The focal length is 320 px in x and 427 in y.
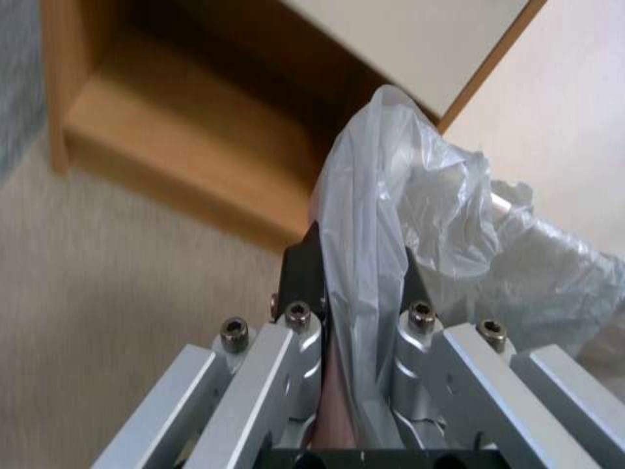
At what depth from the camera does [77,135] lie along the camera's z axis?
0.360 meters

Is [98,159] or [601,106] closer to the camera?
[98,159]

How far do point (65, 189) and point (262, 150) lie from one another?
0.260 metres

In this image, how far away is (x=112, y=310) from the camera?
0.359 meters

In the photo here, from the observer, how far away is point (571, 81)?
0.714m

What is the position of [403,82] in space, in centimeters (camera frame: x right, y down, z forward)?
(9.1, -11.5, 31.9)

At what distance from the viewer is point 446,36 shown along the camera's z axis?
0.947ft

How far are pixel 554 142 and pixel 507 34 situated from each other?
699mm

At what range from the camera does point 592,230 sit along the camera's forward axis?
101.9 cm

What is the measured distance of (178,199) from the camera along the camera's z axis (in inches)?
16.73

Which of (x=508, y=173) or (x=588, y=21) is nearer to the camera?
(x=588, y=21)

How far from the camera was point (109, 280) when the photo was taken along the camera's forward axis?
37.1cm

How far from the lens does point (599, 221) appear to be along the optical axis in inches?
39.19

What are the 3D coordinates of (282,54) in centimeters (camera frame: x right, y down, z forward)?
(-5.8, -25.9, 60.8)

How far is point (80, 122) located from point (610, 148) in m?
1.153

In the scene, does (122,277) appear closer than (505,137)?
Yes

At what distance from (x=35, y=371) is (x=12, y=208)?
0.149 metres
